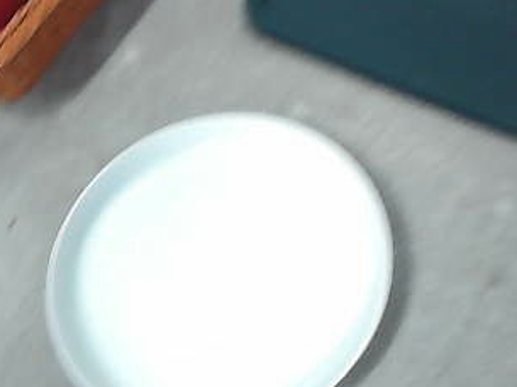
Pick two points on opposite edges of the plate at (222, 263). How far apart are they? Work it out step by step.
True size: about 18.6 cm
Edge pixels: (48, 277), (390, 277)
Size in pixels = 390 - 48 = 342 px
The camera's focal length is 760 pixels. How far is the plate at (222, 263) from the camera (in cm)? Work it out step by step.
Depth = focal length * true size / size in pixels = 760 * 18.6 / 342 = 41.3 cm
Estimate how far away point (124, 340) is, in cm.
41.4
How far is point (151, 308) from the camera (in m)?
0.417
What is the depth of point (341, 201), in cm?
40.5
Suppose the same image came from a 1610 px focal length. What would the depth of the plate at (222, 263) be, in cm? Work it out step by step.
Depth = focal length * true size / size in pixels = 1610 * 18.6 / 342 = 87.6 cm
